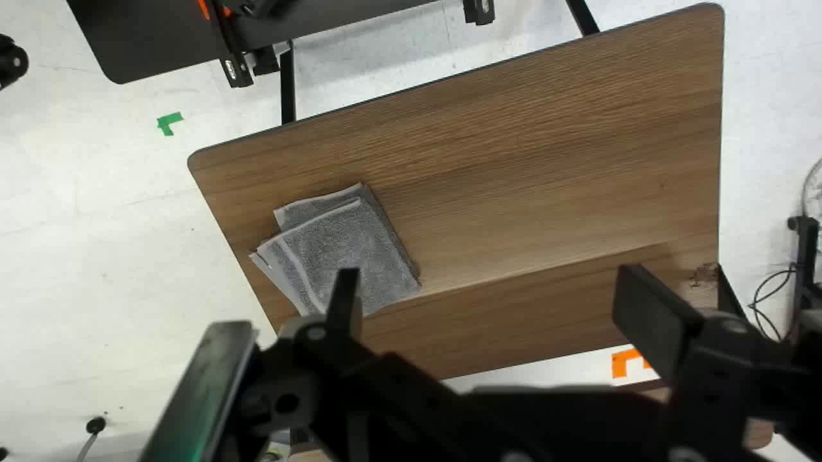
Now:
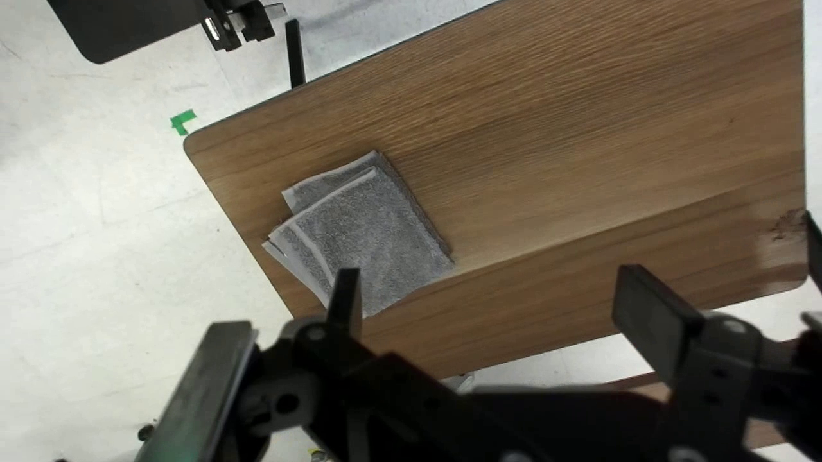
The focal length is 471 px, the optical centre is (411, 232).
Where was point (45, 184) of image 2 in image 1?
[21, 169]
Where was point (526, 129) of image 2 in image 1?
[493, 176]
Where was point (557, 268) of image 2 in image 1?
[510, 296]
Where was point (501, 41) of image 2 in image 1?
[477, 102]
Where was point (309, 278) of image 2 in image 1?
[290, 289]
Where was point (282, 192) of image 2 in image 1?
[274, 211]
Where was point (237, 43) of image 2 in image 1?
[250, 81]
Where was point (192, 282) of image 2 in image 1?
[161, 277]
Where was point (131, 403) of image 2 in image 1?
[84, 394]
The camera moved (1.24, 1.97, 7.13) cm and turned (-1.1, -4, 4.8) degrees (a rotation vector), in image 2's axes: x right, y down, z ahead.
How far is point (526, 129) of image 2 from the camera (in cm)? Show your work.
Match in image 1: (493, 176)
Lens distortion: small
With the camera's turn undone = (493, 176) rotated by (1.1, 4, -4.8) degrees = (522, 158)
Shift in y = 158 − 129 = 29 px
Pixels from centre = 158 − 232 = -74 px
Depth = (focal length × move down − pixels from centre × move ahead) ÷ shift = (471 × 1.97 − (-74) × 7.13) ÷ 29 = (927.87 − (-527.62)) ÷ 29 = 1455.49 ÷ 29 = 50.2 cm
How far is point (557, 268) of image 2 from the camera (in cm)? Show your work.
Match in image 1: (510, 296)
Lens distortion: small
With the camera's turn undone = (510, 296) rotated by (1.1, 4, -4.8) degrees = (549, 278)
Shift in y = 278 − 268 = 10 px
Pixels from centre = 278 − 232 = 46 px
Depth = (focal length × move down − pixels from centre × move ahead) ÷ shift = (471 × 1.97 − 46 × 7.13) ÷ 10 = (927.87 − 327.98) ÷ 10 = 599.89 ÷ 10 = 60.0 cm
